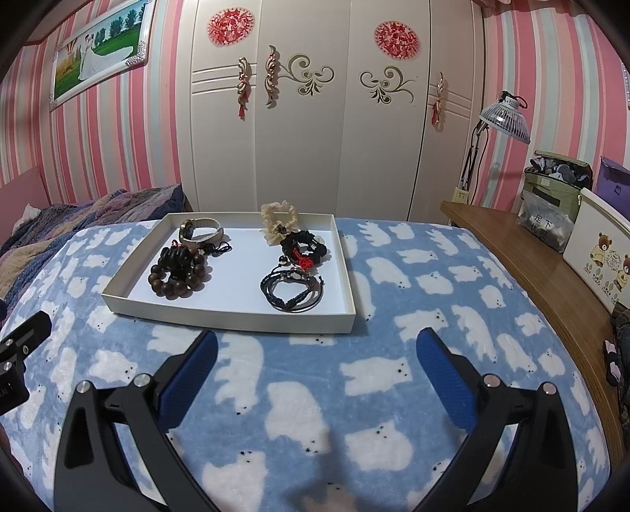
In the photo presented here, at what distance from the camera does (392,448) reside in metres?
0.158

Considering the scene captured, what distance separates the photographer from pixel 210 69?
29.89 inches

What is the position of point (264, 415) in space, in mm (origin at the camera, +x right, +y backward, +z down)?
(-46, -182, 141)

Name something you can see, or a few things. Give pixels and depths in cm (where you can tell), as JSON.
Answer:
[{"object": "bear-print box", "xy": [603, 260]}, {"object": "brown wooden bead bracelet", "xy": [177, 278]}, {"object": "white shallow tray", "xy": [232, 317], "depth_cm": 24.3}, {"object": "cream flower scrunchie", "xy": [280, 217], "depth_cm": 41.9}, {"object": "lamp", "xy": [504, 114]}, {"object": "wooden desk", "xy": [543, 272]}]

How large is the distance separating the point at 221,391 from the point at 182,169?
1149 millimetres

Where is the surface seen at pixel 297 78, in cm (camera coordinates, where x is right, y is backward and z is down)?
(-7.9, -84.0, -78.4)

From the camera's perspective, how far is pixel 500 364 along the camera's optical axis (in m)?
0.220

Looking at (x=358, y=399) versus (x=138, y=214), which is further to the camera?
(x=138, y=214)

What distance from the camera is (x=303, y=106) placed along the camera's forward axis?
92.0 cm

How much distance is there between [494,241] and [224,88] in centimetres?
116.1

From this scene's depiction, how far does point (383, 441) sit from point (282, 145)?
43.72 inches

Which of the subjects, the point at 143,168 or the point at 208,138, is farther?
the point at 143,168

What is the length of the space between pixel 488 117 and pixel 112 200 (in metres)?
1.837

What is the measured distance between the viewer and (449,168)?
3.654 ft

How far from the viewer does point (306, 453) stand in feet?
0.507

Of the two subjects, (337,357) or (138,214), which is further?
(138,214)

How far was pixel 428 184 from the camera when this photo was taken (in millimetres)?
1159

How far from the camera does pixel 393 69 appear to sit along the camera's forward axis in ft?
2.711
